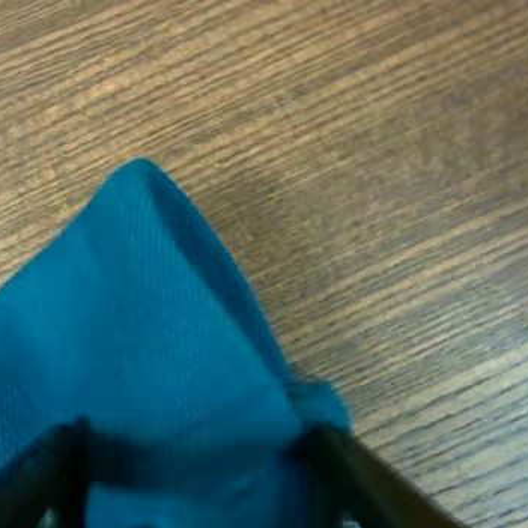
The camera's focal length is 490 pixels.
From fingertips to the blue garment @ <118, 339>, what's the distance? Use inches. Approximately 1.1 inches.
